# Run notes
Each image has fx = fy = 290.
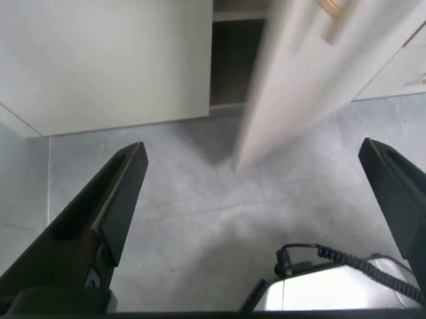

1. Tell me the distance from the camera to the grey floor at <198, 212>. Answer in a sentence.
As far as I can tell, the grey floor at <198, 212> is 754 millimetres from the camera.
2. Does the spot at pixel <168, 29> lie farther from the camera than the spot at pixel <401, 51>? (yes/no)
no
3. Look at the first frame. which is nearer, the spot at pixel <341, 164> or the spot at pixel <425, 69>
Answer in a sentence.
Comparing the spot at pixel <341, 164> with the spot at pixel <425, 69>, the nearer to the camera is the spot at pixel <425, 69>.
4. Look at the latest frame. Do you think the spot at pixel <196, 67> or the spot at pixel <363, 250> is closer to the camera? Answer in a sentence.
Of the spot at pixel <196, 67> and the spot at pixel <363, 250>, the shallower in depth is the spot at pixel <196, 67>.
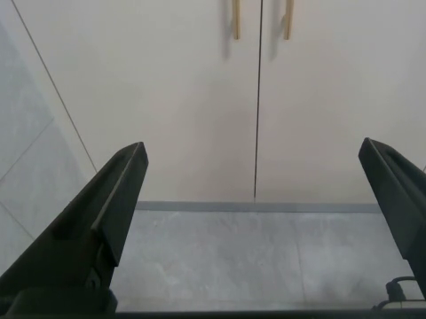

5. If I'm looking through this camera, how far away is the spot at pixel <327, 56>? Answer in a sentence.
From where the picture was taken, the spot at pixel <327, 56> is about 482 millimetres away.
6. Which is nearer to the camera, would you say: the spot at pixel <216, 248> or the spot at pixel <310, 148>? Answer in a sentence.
Checking the spot at pixel <216, 248> against the spot at pixel <310, 148>, the one with less depth is the spot at pixel <310, 148>.
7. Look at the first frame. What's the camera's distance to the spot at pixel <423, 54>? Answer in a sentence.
Looking through the camera, the spot at pixel <423, 54> is about 604 millimetres away.
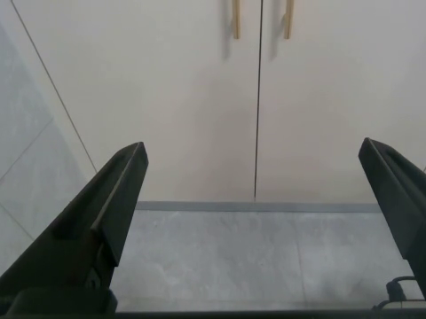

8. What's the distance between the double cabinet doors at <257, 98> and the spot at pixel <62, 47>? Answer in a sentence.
As the crow flies, the double cabinet doors at <257, 98> to the spot at pixel <62, 47> is 359 millimetres.
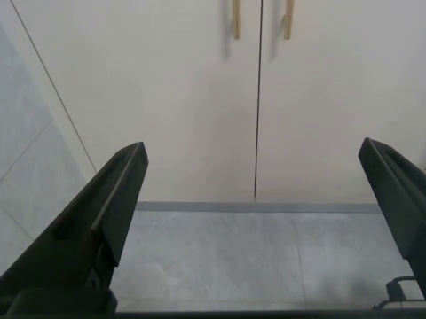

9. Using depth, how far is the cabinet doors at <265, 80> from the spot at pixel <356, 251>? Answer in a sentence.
As the crow flies, the cabinet doors at <265, 80> to the spot at pixel <356, 251> is 537 millimetres.
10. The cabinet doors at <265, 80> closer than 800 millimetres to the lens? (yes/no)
yes
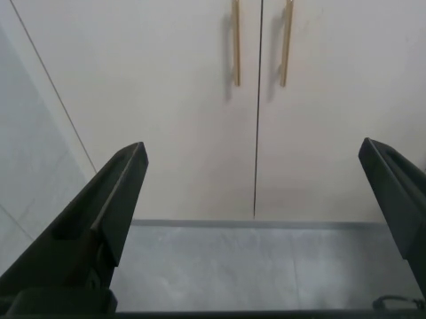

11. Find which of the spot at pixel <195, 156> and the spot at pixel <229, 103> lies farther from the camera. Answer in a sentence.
Given the spot at pixel <195, 156> and the spot at pixel <229, 103>, the farther one from the lens is the spot at pixel <195, 156>.
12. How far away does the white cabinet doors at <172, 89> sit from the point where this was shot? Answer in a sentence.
In camera coordinates, the white cabinet doors at <172, 89> have a depth of 548 millimetres.
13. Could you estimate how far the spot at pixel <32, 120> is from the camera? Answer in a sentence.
From the viewpoint of this photo, the spot at pixel <32, 120> is 565 millimetres away.
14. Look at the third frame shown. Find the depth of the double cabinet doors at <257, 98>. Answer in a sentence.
From the lens, the double cabinet doors at <257, 98> are about 550 millimetres away.
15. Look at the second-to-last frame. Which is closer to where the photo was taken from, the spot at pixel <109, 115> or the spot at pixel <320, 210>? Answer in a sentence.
Weighing the spot at pixel <109, 115> against the spot at pixel <320, 210> for camera distance, the nearer is the spot at pixel <109, 115>.
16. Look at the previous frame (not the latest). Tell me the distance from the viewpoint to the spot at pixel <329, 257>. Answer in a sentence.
The distance from the camera to the spot at pixel <329, 257> is 734 millimetres.
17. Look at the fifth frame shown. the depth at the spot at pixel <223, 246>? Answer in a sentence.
The spot at pixel <223, 246> sits 873 millimetres from the camera.
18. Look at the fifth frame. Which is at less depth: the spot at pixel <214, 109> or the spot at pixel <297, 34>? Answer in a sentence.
Between the spot at pixel <214, 109> and the spot at pixel <297, 34>, the lens is nearest to the spot at pixel <297, 34>.
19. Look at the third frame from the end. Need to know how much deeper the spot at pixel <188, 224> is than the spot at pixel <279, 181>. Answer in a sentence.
How much farther the spot at pixel <188, 224> is than the spot at pixel <279, 181> from the camera: 141 millimetres.
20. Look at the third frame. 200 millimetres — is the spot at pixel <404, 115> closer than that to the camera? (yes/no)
no
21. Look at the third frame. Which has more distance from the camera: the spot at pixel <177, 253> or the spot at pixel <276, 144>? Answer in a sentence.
As for the spot at pixel <276, 144> and the spot at pixel <177, 253>, the farther away is the spot at pixel <177, 253>.
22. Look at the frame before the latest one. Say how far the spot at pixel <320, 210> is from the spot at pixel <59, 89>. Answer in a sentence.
A string stretched from the spot at pixel <320, 210> to the spot at pixel <59, 89> would measure 732 millimetres.
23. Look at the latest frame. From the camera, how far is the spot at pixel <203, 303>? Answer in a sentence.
The spot at pixel <203, 303> appears at a camera distance of 760 millimetres.
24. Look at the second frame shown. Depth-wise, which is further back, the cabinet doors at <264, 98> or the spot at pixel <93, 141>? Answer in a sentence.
From the camera's viewpoint, the farther of the cabinet doors at <264, 98> and the spot at pixel <93, 141> is the spot at pixel <93, 141>.
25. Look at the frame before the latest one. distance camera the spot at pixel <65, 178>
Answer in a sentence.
The camera depth at the spot at pixel <65, 178> is 659 millimetres.
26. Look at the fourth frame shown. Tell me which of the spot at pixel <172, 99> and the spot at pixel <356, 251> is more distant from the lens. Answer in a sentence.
Comparing the spot at pixel <356, 251> and the spot at pixel <172, 99>, the more distant object is the spot at pixel <356, 251>.
